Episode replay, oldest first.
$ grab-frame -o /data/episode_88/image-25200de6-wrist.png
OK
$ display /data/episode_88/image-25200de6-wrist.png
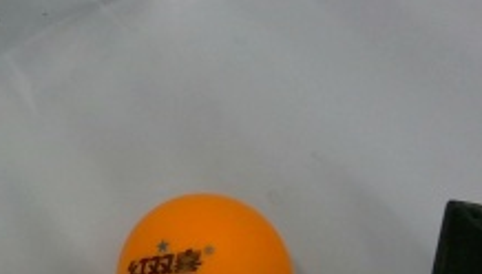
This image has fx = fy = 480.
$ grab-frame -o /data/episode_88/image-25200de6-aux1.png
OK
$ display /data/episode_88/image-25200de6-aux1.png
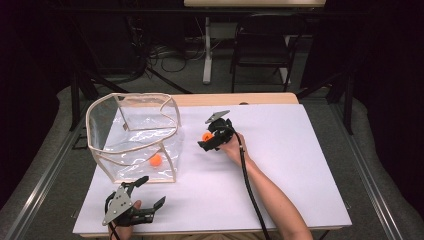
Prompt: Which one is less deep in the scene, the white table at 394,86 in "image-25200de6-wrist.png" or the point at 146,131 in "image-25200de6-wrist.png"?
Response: point at 146,131 in "image-25200de6-wrist.png"

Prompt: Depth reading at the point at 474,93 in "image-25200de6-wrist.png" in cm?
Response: 18.3

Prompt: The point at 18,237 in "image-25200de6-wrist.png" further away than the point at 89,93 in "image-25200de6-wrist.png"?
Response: no

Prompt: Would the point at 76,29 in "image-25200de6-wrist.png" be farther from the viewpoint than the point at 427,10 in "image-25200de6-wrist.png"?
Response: no

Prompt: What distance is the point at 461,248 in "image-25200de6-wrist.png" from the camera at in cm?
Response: 9.1

